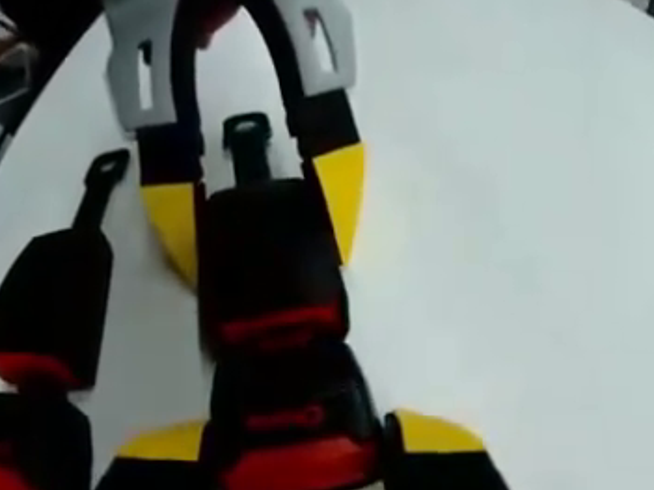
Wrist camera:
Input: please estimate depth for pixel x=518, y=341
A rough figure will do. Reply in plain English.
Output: About 144 mm from the camera.
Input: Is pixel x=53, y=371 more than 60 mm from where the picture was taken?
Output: yes
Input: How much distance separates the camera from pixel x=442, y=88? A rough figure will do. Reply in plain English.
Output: Roughly 268 mm.
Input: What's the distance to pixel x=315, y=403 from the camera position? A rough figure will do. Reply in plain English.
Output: It's roughly 104 mm from the lens.
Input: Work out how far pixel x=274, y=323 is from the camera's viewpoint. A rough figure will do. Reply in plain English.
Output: That's 122 mm.
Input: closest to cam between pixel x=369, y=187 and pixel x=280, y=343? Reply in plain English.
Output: Pixel x=280, y=343, it seems.
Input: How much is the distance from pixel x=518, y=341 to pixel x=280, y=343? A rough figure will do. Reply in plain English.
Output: 96 mm
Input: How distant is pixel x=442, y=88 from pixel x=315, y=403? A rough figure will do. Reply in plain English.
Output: Close to 246 mm.
